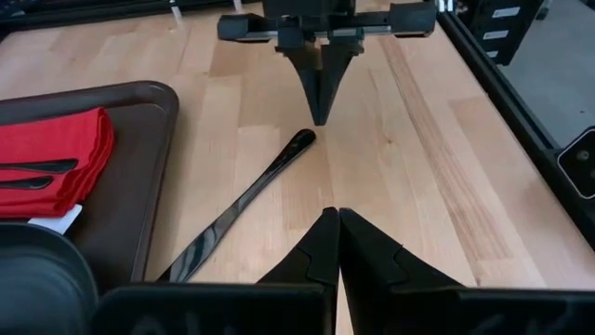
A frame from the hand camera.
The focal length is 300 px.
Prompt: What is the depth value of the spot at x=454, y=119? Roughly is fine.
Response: From the look of it, the spot at x=454, y=119 is 32 cm from the camera.

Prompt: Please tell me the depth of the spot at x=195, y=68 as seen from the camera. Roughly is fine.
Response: From the lens, the spot at x=195, y=68 is about 42 cm away.

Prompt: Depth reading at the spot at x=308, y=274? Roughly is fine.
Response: In camera coordinates, the spot at x=308, y=274 has a depth of 6 cm.

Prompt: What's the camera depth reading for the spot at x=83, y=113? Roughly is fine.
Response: In this image, the depth of the spot at x=83, y=113 is roughly 34 cm.

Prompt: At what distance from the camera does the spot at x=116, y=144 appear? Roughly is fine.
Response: In this image, the depth of the spot at x=116, y=144 is roughly 34 cm.

